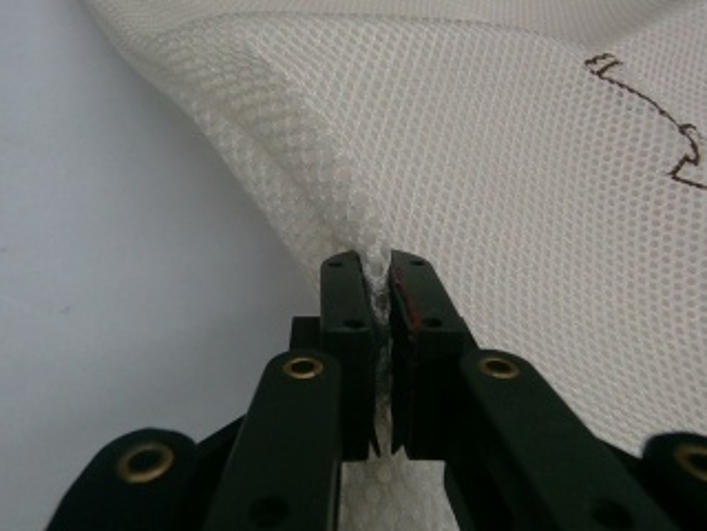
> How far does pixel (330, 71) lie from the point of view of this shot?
17.0 cm.
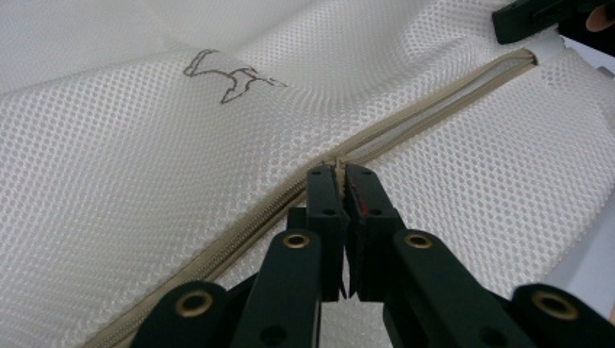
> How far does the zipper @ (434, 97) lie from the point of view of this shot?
17.0 cm.
